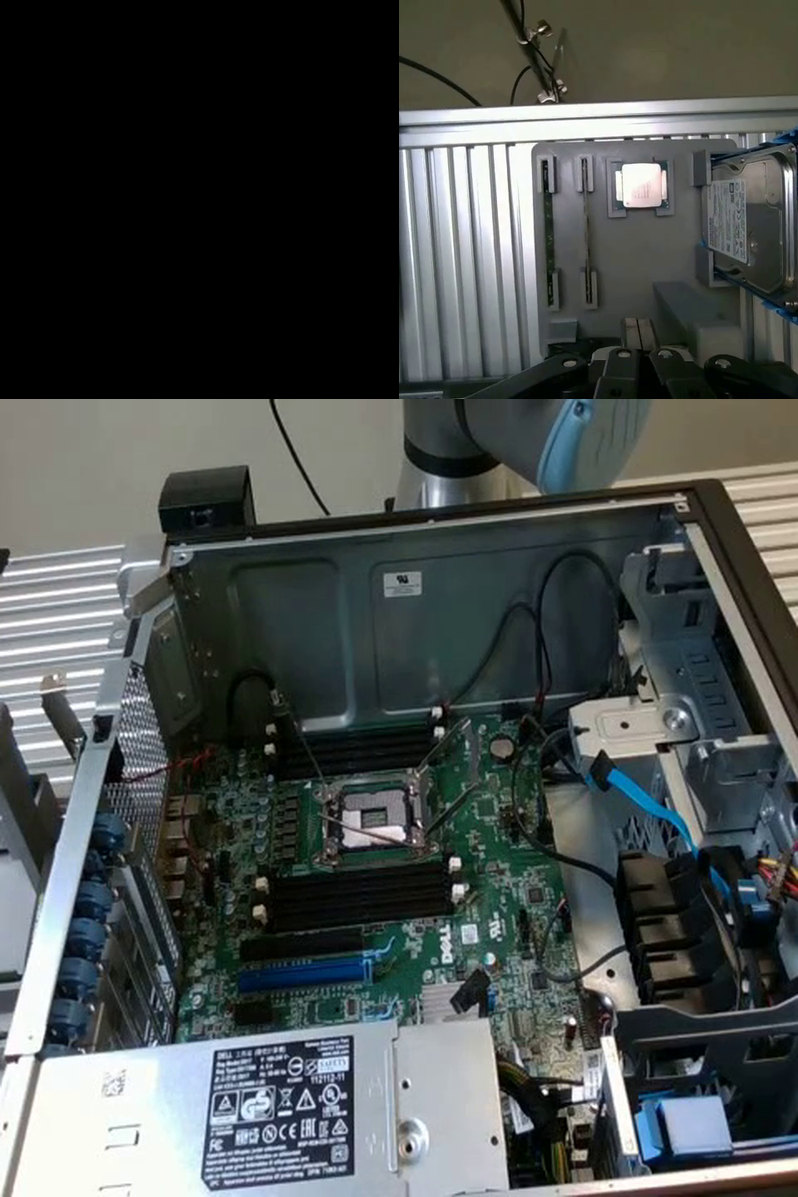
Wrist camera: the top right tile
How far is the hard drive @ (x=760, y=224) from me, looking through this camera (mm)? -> roughly 213 millimeters
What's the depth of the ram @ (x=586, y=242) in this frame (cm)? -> roughly 32.3 centimeters
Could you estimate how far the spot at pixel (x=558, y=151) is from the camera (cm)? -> roughly 32.6 centimeters
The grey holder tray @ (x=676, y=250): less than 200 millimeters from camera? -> no
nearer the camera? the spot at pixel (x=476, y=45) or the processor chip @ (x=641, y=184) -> the processor chip @ (x=641, y=184)
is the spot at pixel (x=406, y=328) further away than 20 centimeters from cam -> yes
